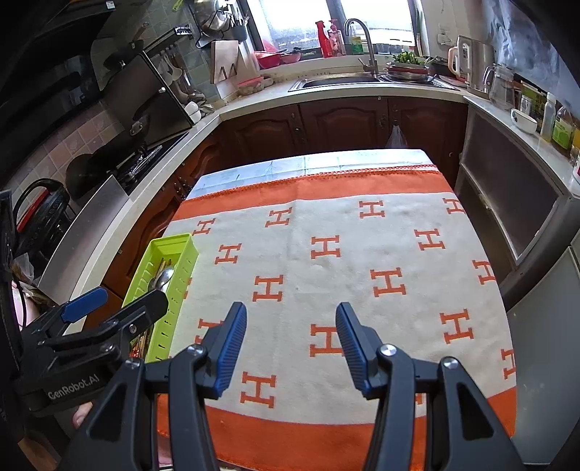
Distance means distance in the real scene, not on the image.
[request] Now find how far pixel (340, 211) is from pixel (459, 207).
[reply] 9.6 inches
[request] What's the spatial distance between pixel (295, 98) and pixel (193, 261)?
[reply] 29.1 inches
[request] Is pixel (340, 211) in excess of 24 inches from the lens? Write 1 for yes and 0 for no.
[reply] 0
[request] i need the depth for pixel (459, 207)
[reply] 13.0 inches
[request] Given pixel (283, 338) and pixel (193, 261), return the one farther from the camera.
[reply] Pixel (193, 261)
